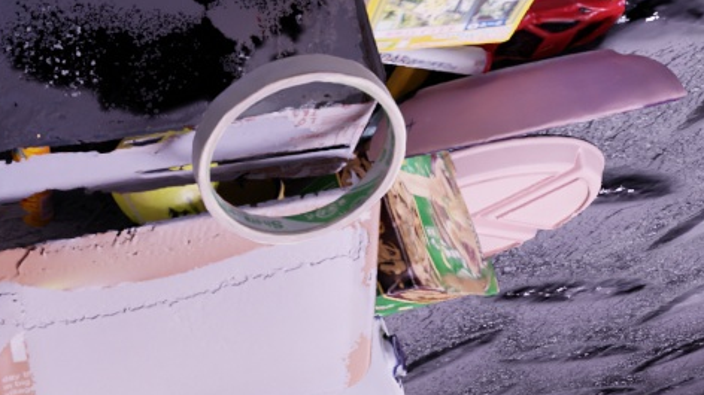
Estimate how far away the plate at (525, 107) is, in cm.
82.1
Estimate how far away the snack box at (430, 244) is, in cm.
93.1
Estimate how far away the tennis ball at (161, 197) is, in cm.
81.6
